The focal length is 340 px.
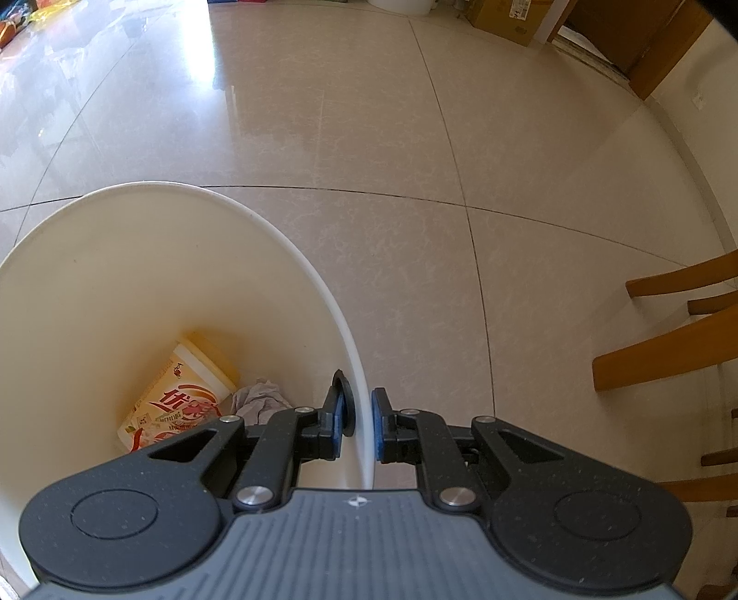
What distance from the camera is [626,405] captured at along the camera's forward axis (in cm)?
45.7

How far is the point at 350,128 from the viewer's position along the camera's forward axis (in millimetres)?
515

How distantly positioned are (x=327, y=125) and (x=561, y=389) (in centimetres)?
55.7

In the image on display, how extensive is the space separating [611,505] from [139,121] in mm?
720

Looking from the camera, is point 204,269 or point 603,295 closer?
point 204,269

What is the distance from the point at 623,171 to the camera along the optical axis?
0.696 meters

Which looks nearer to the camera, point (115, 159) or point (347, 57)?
point (115, 159)

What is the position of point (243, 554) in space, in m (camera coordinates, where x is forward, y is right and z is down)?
(0.041, -0.018, 0.036)

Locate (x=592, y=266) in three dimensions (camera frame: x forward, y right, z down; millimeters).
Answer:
(532, 435, -94)

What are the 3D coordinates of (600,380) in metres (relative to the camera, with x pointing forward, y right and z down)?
(0.441, 0.380, 0.100)

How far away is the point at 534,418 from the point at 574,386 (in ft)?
0.317

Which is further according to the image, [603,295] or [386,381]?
[603,295]

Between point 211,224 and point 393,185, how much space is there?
0.392m

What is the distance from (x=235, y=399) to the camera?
30.5 centimetres

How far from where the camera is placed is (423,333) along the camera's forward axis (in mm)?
423

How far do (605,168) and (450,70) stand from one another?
0.472 m

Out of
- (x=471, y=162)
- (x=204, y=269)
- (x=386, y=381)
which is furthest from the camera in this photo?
(x=471, y=162)

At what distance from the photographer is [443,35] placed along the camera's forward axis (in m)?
0.732

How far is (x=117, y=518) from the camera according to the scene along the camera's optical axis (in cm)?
4.1

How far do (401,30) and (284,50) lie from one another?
364mm

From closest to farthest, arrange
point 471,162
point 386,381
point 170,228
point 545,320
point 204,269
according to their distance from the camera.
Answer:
point 170,228, point 204,269, point 386,381, point 545,320, point 471,162

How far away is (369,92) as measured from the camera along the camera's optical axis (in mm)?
560

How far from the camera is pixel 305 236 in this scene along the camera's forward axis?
435 millimetres
